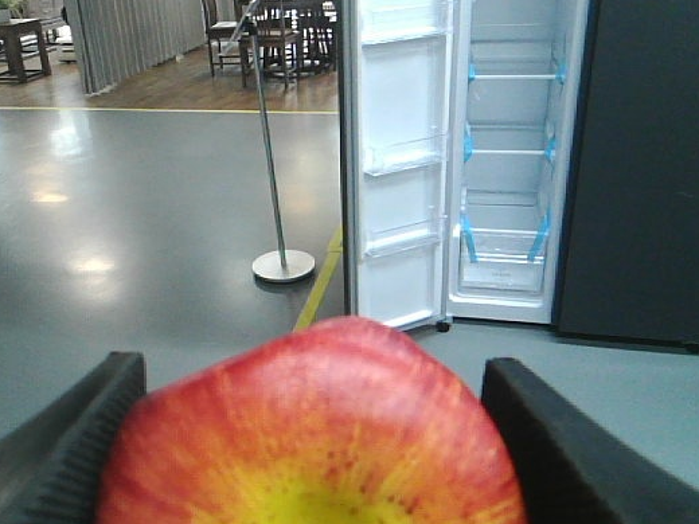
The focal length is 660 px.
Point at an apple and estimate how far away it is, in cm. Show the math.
Position in the image: (325, 456)
Opposite edges: (112, 448), (504, 448)
Span in pixels = 504 - 112 = 392 px
Physical span ≈ 5.6 cm
Depth = focal length · physical span / span in pixels = 660 · 5.6 / 392 = 9.4 cm
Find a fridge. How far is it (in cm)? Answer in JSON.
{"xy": [489, 180], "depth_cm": 262.4}
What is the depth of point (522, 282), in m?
2.35
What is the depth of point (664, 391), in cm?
200.3
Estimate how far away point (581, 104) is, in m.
1.97
